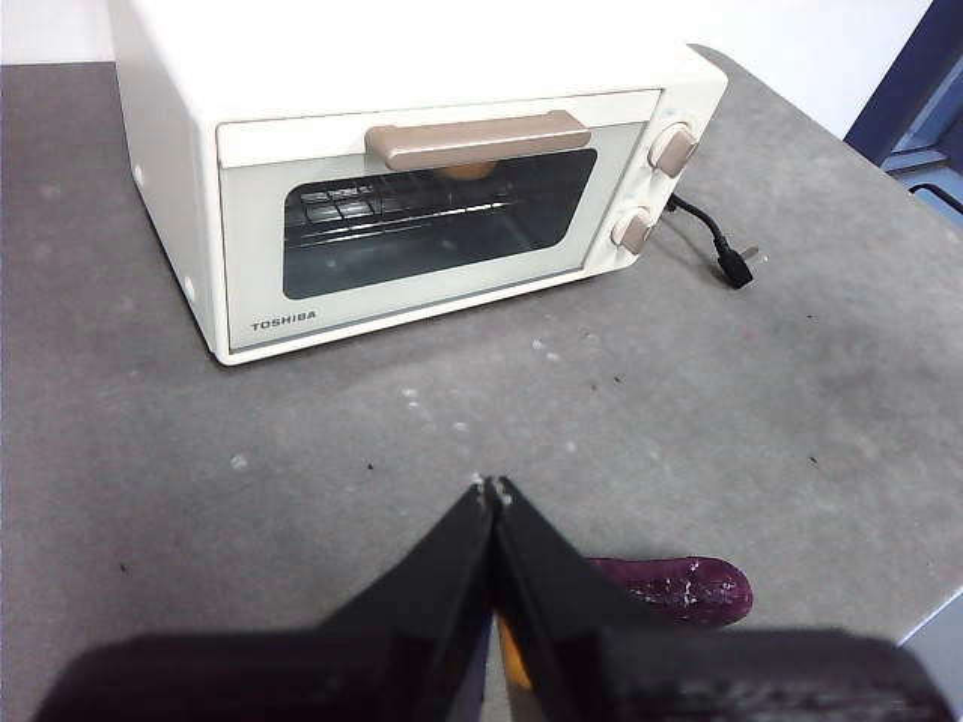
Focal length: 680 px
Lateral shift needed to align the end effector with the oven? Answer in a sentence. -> Compared with the fingertips, the oven sits off to the side by 0.046 m left.
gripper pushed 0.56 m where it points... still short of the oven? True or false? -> false
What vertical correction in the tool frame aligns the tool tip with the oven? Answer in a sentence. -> In the end effector frame, the vertical misalignment between the approach axis and the oven is 0.042 m up.
